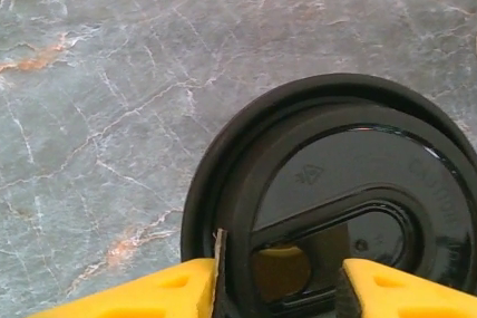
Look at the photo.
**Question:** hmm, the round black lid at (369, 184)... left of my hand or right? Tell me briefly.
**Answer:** My answer: right.

